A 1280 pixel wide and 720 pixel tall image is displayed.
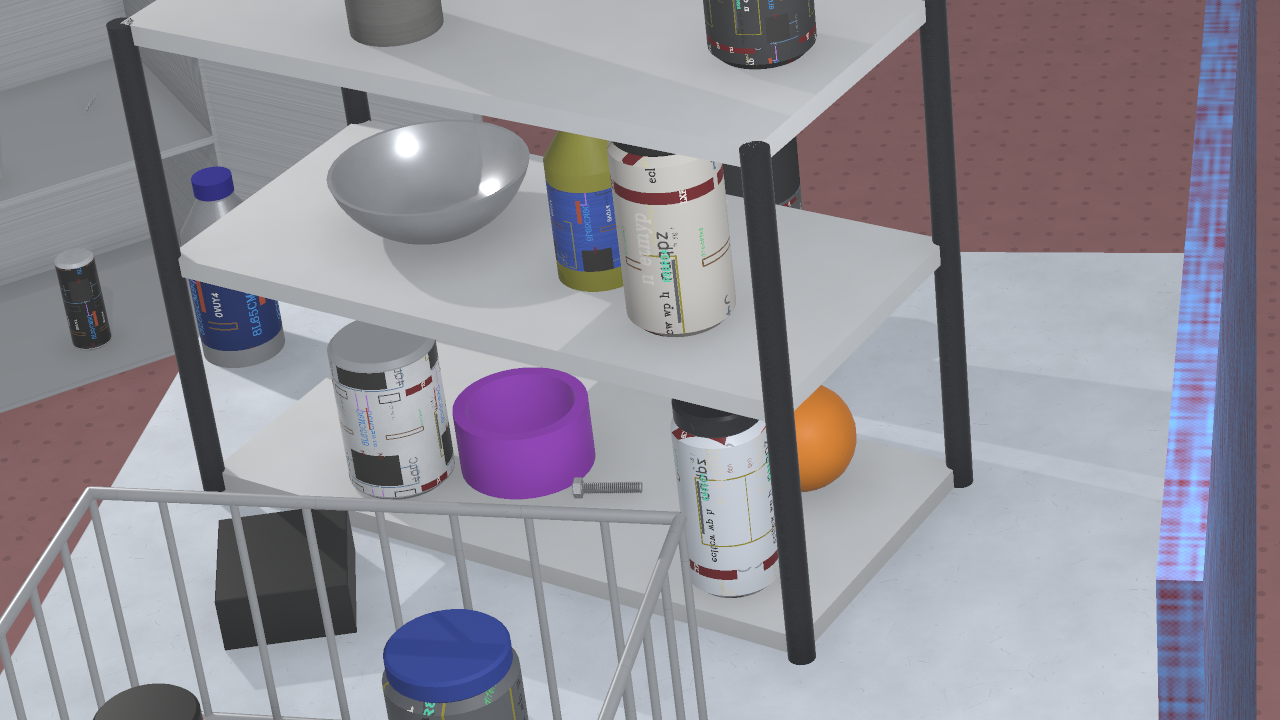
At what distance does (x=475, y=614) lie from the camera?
5.981ft

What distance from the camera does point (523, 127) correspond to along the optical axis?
467.5 cm

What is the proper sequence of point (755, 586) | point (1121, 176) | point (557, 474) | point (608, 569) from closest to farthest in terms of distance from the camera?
point (608, 569) < point (755, 586) < point (557, 474) < point (1121, 176)

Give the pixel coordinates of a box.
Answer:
(285, 577)

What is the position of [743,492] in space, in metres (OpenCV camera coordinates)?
(0.065, 0.083, 1.954)

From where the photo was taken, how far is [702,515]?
77.39 inches

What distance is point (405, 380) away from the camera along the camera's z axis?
82.29 inches

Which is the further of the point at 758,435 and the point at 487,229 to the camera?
the point at 487,229

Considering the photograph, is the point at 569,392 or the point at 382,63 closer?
the point at 382,63

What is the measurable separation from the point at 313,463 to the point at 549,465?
0.185m

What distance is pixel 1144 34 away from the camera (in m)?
4.729

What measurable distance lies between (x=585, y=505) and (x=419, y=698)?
1.171ft

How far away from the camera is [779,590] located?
2003 mm

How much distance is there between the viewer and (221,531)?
2.081 metres

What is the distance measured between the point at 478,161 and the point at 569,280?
0.542 feet

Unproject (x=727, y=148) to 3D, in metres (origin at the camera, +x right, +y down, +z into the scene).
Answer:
(0.050, -0.121, 1.789)

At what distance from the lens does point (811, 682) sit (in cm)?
194.0

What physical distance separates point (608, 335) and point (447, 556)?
0.764 feet
